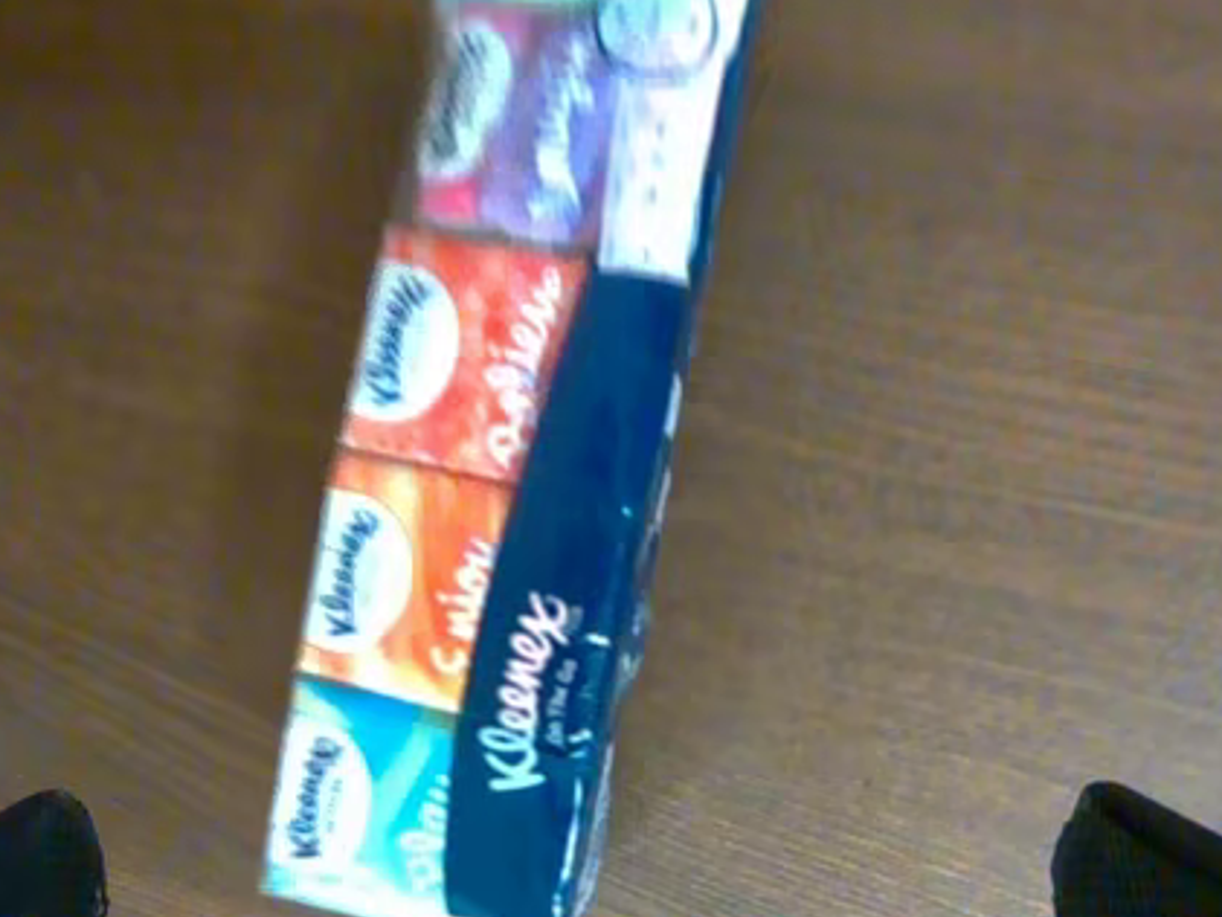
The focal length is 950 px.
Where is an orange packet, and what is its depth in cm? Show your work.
Position in the image: (413, 520)
Opposite edges: (371, 688), (425, 469)
Apparent size = sqrt((425 - 371)^2 + (688 - 469)^2) = 226 px
Real size: about 5.2 cm
Distance = focal length * real size / apparent size = 950 * 5.2 / 226 = 21.9 cm
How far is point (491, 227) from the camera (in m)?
0.210
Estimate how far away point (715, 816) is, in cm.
25.9
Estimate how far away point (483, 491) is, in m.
0.210
